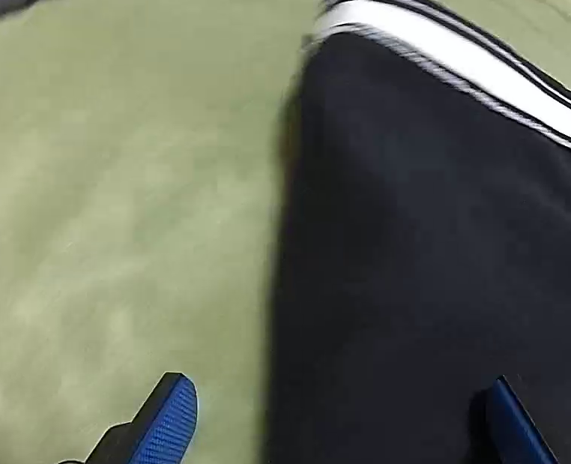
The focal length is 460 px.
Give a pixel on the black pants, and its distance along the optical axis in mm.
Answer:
(499,248), 143 mm

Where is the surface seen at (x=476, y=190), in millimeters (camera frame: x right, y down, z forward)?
(69, -16, 157)

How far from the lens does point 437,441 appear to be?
0.106 metres

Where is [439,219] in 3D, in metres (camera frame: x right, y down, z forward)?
(0.050, -0.004, 0.144)

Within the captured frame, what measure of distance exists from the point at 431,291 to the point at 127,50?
18.4cm

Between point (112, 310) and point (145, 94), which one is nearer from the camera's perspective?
point (112, 310)

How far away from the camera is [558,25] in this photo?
44.3cm

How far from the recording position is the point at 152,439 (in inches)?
3.37

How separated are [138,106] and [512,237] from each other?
0.157 m

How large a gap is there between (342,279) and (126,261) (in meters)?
0.067

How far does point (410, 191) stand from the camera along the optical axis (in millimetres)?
149

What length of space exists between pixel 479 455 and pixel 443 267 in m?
0.057

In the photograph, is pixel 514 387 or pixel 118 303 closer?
pixel 514 387

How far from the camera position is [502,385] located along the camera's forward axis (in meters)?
0.101

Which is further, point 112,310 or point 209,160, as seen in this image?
point 209,160

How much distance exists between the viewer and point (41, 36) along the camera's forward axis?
0.675ft

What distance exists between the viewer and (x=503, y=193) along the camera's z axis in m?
0.160

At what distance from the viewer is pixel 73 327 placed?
119 millimetres
